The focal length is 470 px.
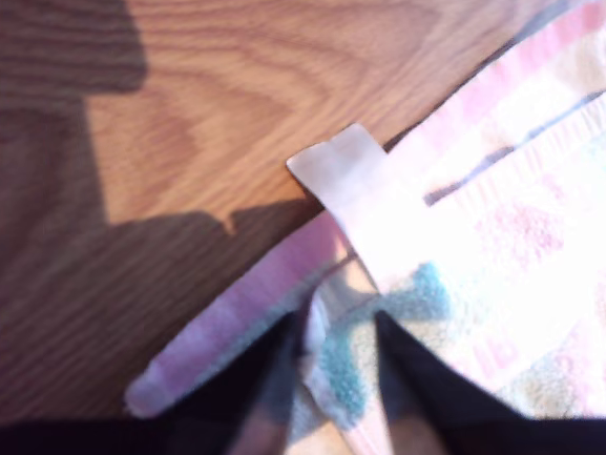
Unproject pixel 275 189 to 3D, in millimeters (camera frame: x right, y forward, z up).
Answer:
(-8, 140, 11)

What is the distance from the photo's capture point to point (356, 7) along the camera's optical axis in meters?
0.15

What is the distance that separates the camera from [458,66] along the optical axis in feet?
0.57

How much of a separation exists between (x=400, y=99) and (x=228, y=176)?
0.07 meters

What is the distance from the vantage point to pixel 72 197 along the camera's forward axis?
116 millimetres

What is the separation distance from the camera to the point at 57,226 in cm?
11.4

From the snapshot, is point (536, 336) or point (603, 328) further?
point (603, 328)

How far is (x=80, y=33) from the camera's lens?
11.8 centimetres

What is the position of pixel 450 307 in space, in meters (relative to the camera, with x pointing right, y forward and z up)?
(0.050, 0.161, -0.027)

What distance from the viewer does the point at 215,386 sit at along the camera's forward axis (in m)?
0.09

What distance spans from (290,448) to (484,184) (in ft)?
0.36

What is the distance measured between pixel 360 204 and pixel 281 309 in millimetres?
40

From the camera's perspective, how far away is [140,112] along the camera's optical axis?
0.12 m

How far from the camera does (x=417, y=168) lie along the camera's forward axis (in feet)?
0.53

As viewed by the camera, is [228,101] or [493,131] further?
[493,131]

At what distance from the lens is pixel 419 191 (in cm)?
16.2

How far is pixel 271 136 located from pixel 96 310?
0.07 metres

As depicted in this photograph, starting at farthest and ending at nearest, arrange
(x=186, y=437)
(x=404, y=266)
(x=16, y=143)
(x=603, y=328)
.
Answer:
(x=603, y=328)
(x=404, y=266)
(x=16, y=143)
(x=186, y=437)

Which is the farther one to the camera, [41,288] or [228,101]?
[228,101]

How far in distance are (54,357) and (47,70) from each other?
0.07 m

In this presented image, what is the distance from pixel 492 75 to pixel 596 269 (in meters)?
0.10

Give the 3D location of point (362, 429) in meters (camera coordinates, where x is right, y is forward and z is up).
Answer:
(0.018, 0.144, -0.061)

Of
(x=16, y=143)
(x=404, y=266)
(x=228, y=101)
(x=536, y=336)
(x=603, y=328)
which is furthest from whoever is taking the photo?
(x=603, y=328)
